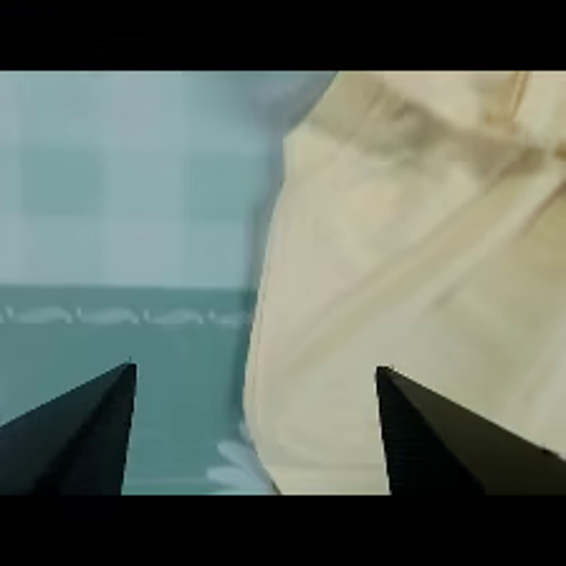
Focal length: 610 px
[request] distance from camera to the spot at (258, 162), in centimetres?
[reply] 30.9
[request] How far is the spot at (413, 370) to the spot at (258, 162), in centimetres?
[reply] 15.3
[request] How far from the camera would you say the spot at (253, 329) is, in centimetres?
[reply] 33.8
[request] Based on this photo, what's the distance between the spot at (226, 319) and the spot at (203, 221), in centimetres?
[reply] 5.6
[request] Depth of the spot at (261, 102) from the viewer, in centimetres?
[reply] 29.8
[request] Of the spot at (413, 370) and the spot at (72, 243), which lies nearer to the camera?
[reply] spot at (72, 243)
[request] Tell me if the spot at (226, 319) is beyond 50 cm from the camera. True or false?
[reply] False
